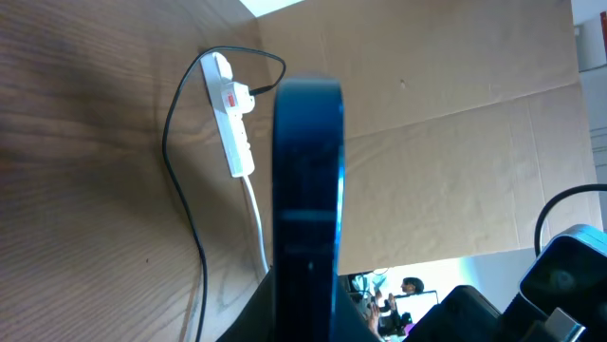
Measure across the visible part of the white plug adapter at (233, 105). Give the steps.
True size ≈ 20.3 cm
Endpoints: (219, 54), (252, 172)
Apparent size = √((252 - 219)² + (172 - 54)²) = 123 px
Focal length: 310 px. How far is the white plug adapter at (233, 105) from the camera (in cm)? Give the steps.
Depth = focal length · true size / apparent size = 310 · 20.3 / 123 = 51.2 cm
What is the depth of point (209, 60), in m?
0.492
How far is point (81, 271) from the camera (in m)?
0.230
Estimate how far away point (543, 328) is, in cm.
14.5
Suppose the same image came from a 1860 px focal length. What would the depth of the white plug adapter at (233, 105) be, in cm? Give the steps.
Depth = focal length · true size / apparent size = 1860 · 20.3 / 123 = 307.0 cm
